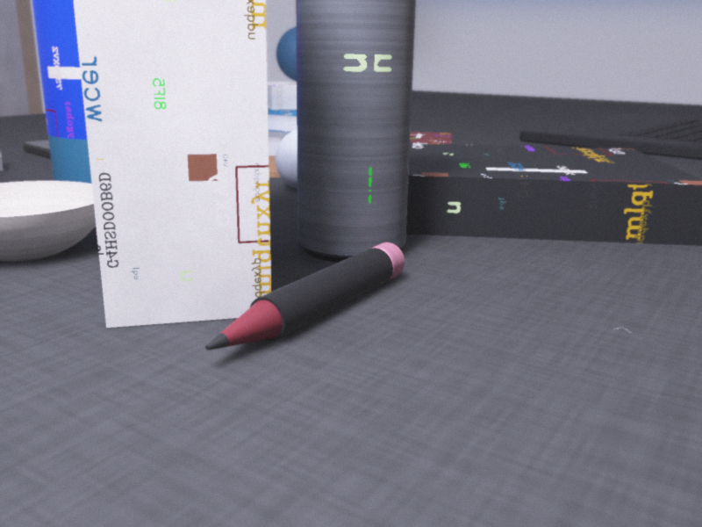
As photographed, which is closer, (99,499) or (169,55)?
(99,499)

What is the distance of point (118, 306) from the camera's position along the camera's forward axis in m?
0.232

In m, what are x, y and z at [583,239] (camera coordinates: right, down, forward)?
(0.123, -0.013, 0.355)

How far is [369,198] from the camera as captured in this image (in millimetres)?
299

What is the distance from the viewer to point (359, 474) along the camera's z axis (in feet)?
0.513

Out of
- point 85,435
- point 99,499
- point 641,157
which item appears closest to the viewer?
point 99,499

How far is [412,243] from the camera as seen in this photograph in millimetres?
345

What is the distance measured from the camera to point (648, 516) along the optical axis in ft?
0.472

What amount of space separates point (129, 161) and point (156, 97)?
2.2 cm

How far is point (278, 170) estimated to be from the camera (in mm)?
459

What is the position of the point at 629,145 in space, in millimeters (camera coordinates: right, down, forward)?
(282, -119, 681)

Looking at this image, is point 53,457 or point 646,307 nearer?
point 53,457

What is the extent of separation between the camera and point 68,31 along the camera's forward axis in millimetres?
390

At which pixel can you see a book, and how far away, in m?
(551, 194), 0.350 m

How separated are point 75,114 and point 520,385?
32.3cm

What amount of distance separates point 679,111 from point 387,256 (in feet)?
3.659

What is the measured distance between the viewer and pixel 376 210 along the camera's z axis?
0.992ft

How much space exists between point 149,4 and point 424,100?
1.212m
